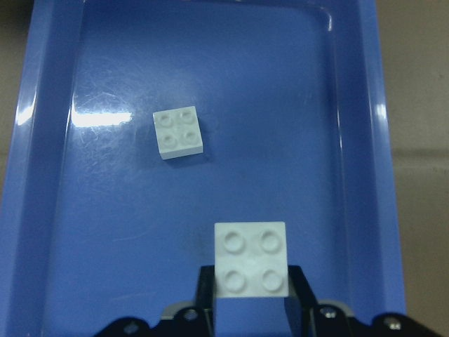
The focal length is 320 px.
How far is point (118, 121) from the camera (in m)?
0.25
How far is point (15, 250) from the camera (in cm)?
20.2
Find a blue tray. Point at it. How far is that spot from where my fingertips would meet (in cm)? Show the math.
Where the fingertips would meet: pixel (250, 288), depth ≈ 16.0 cm
Blue tray: pixel (106, 234), depth ≈ 23.4 cm
Forward = object depth - fingertip depth = 23.4 - 16.0 = 7.4 cm
Right of the fingertips ≈ -9.9 cm
Down from the fingertips ≈ -1.1 cm
Total distance = √(forward² + right² + down²) = √(7.4² + (-9.9)² + (-1.1)²) = 12.4 cm
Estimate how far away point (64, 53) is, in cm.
25.2
